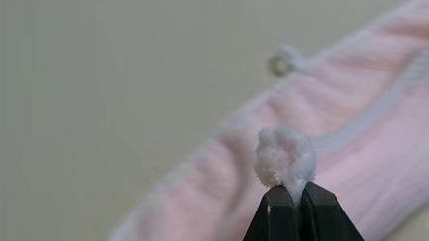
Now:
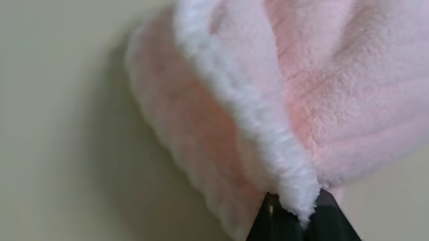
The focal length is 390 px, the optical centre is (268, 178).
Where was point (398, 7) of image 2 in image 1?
hidden
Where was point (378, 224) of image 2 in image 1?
out of view
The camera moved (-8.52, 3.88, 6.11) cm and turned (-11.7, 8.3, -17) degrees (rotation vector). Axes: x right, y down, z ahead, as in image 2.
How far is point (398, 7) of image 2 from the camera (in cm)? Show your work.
Match in image 1: hidden, so can't triangulate
Estimated depth ~ 15.1 cm
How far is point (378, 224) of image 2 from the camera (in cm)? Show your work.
Match in image 1: out of view, so can't triangulate
Estimated depth ~ 14.1 cm
